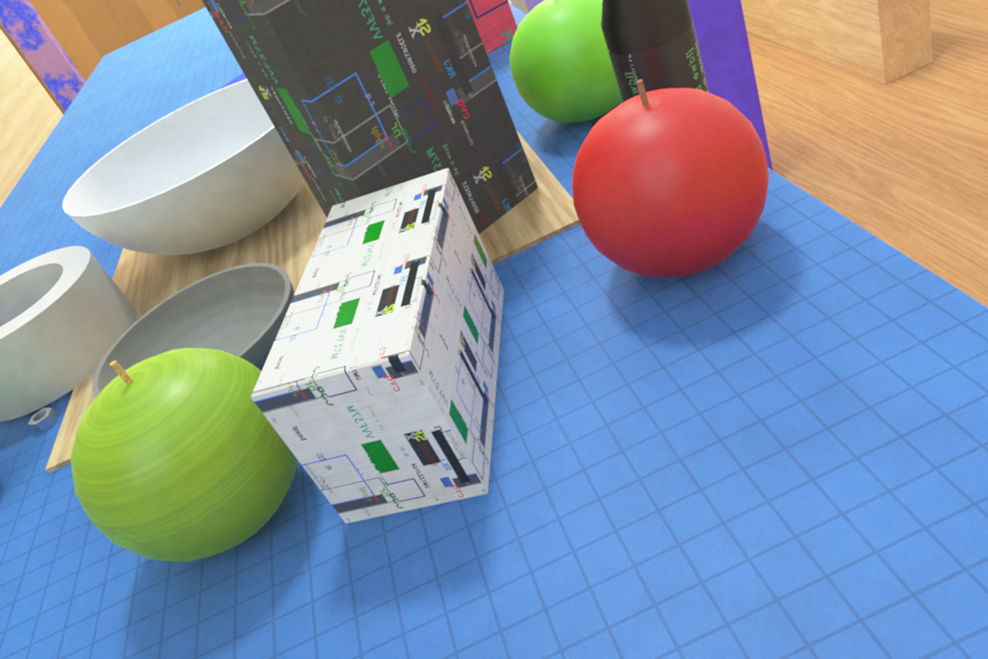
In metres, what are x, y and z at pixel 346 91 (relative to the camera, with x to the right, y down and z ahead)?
(-0.068, -0.109, 0.371)

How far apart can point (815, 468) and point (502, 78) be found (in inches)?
17.91

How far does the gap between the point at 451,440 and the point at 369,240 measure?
9.6 centimetres

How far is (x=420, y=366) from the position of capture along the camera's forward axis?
0.855 feet

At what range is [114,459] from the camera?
0.907 ft

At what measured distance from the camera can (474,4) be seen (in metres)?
0.663

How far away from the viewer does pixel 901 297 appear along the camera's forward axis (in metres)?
0.293

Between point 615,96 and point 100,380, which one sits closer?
point 100,380

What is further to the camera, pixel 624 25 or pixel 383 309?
pixel 624 25

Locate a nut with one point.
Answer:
[43,420]

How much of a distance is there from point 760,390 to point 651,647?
0.333 ft

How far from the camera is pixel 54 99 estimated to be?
2.705m

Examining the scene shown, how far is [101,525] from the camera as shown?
28.8cm

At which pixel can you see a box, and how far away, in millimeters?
(390, 354), 256 millimeters

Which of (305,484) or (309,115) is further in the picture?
(309,115)

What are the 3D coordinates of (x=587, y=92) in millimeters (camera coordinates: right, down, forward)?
(55, -138, 470)

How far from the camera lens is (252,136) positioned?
64.1 centimetres

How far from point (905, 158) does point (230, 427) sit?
1.891 m

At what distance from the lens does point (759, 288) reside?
325mm
